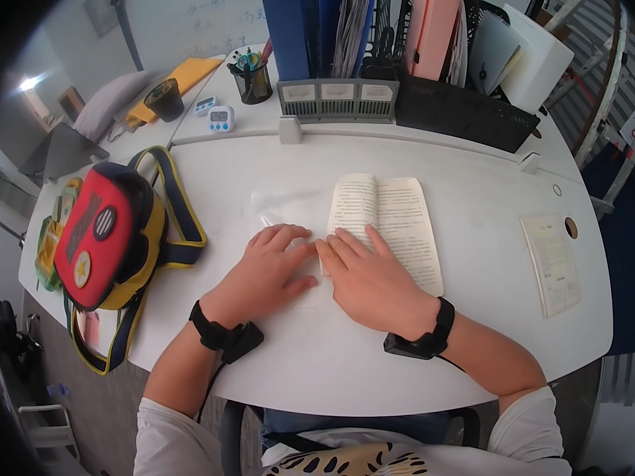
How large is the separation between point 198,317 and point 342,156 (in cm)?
37.1

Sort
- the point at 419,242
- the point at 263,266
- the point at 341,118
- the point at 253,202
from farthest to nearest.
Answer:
the point at 341,118 > the point at 253,202 > the point at 419,242 > the point at 263,266

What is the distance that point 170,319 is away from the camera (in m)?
0.37

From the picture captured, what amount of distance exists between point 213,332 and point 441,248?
0.36 metres

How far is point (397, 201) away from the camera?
1.274 feet

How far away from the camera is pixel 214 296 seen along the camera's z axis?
0.28 metres

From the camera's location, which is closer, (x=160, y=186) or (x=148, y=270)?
(x=148, y=270)

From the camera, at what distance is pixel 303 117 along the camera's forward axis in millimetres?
462

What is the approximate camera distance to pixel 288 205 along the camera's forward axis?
1.343 ft

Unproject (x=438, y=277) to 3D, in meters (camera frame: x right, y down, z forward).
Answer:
(0.182, 0.060, 0.332)

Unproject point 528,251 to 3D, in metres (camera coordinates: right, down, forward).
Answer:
(0.415, 0.023, 0.346)

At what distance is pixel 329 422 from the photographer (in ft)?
1.32

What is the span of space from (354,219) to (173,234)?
0.33 meters

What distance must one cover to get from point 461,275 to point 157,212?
1.787 ft

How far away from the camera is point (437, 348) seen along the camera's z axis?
0.773 ft

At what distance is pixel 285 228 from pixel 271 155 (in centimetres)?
19.7

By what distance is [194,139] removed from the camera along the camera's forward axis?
49.1 cm

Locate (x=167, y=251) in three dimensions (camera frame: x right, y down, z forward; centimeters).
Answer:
(-27.5, 2.2, 38.4)

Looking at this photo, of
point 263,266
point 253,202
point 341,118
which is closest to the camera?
point 263,266

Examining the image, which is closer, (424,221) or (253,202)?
(424,221)

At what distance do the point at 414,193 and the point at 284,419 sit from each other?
1.748ft

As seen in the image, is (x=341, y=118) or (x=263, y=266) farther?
(x=341, y=118)

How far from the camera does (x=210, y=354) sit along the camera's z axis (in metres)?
0.27
